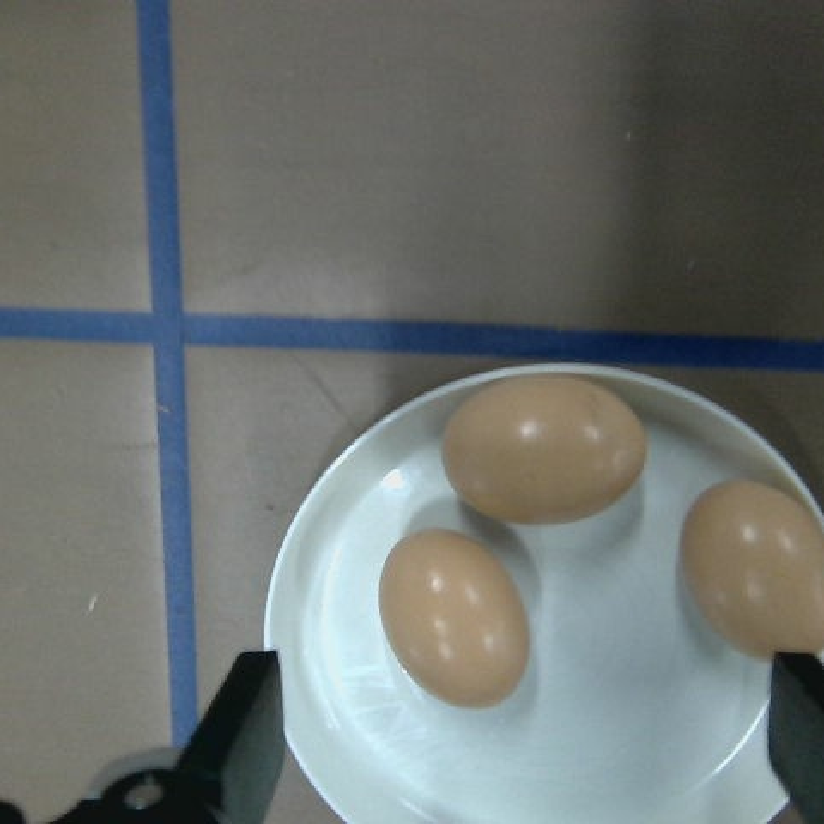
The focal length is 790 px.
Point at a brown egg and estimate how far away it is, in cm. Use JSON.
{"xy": [759, 567], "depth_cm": 22.6}
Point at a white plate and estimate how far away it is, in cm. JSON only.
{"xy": [634, 720], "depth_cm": 27.1}
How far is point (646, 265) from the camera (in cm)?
24.0
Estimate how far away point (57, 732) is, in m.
0.288
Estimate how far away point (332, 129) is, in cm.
23.5
